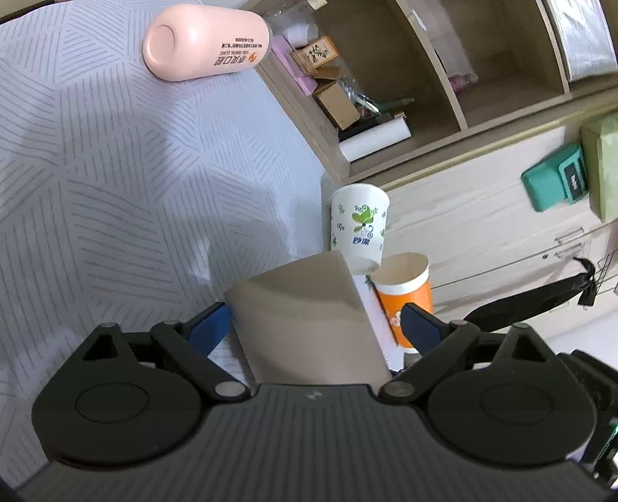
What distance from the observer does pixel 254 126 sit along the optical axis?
25.6 centimetres

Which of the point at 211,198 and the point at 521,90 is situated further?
the point at 521,90

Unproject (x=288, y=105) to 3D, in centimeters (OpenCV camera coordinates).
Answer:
(-5.1, -28.0, 56.3)

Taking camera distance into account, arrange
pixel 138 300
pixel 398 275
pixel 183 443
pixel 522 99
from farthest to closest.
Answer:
pixel 522 99
pixel 398 275
pixel 138 300
pixel 183 443

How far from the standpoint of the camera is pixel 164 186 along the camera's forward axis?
15.6 centimetres

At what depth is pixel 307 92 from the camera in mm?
623

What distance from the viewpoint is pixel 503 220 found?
603 mm

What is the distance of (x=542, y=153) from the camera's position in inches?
18.19

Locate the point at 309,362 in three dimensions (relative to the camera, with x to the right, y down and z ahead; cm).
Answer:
(-0.2, 5.5, 12.1)

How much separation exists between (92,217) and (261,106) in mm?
215

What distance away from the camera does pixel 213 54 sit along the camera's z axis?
0.159 m

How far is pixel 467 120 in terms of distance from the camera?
0.562m

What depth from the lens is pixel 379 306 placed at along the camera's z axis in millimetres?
387

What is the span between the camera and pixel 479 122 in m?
0.530

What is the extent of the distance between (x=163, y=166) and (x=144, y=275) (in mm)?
70

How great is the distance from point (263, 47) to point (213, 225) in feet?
0.525

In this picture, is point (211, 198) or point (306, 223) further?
point (306, 223)

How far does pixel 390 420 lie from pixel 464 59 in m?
0.908

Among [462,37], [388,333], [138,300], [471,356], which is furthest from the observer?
[462,37]

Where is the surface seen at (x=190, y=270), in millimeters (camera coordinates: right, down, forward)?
(-71, 19, 157)

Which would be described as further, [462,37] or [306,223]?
[462,37]

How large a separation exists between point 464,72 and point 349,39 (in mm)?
351

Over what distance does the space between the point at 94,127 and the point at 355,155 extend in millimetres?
651
